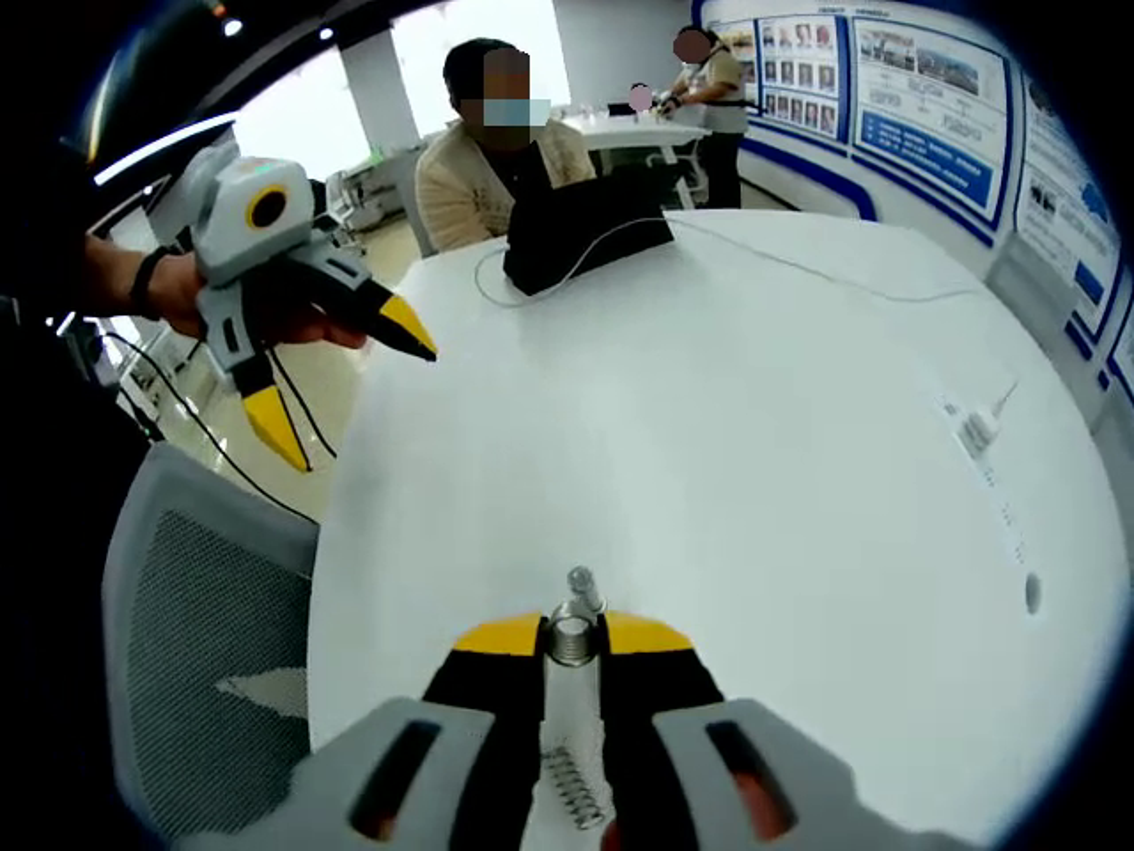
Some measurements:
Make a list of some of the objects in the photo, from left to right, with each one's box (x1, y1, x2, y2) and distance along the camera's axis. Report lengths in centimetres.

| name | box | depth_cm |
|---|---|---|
| gray mesh chair | [397, 145, 438, 259] | 92.9 |
| black laptop | [503, 167, 680, 294] | 39.7 |

